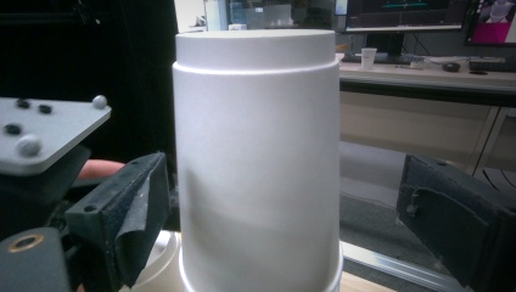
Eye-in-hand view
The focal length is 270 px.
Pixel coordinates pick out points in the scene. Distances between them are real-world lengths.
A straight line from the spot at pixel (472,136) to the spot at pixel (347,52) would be 80 centimeters long.
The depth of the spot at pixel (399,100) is 132 centimeters.
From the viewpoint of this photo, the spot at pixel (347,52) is 162 centimeters away.
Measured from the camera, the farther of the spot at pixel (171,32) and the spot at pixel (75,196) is the spot at pixel (171,32).
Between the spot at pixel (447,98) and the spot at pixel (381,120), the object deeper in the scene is the spot at pixel (381,120).
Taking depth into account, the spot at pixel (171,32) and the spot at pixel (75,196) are 132 centimeters apart.
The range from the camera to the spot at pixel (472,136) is 125 centimeters.
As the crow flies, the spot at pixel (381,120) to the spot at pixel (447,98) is 59 centimeters.
